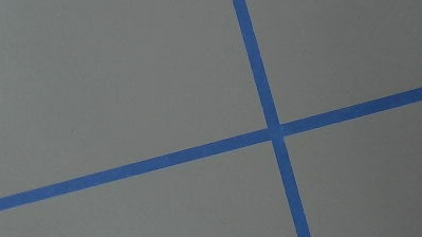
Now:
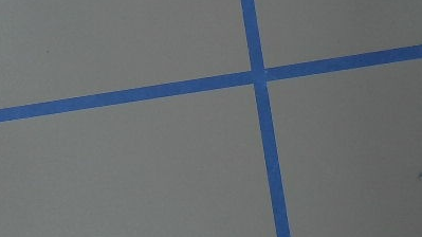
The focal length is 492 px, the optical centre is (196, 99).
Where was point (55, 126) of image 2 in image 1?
[86, 201]
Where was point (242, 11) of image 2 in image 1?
[252, 71]
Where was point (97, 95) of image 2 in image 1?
[123, 167]
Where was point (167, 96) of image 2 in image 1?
[190, 161]
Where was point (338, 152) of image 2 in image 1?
[361, 198]
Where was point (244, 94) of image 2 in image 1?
[263, 151]
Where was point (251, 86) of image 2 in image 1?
[269, 143]
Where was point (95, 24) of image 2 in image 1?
[113, 99]
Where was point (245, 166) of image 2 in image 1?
[273, 220]
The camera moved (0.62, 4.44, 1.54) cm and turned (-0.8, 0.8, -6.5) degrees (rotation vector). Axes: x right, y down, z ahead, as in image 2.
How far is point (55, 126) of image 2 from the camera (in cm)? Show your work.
In image 1: (86, 201)
Lens distortion: small
Corrected for the turn = (86, 201) rotated by (0.8, -0.8, 6.5) degrees = (69, 181)
Parallax in y = 181 - 126 = 55 px
Pixels from centre = 181 - 99 = 82 px
Depth = (focal length * move down - pixels from centre * move ahead) / parallax = (492 * 4.44 - 82 * 1.54) / 55 = (2184.48 - 126.28) / 55 = 2058.2 / 55 = 37.4 cm
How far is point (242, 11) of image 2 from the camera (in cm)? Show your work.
In image 1: (252, 71)
Lens distortion: small
Corrected for the turn = (252, 71) rotated by (0.8, -0.8, 6.5) degrees = (248, 70)
Parallax in y = 70 - 11 = 59 px
Pixels from centre = 70 - 99 = -29 px
Depth = (focal length * move down - pixels from centre * move ahead) / parallax = (492 * 4.44 - (-29) * 1.54) / 59 = (2184.48 - (-44.66)) / 59 = 2229.14 / 59 = 37.8 cm
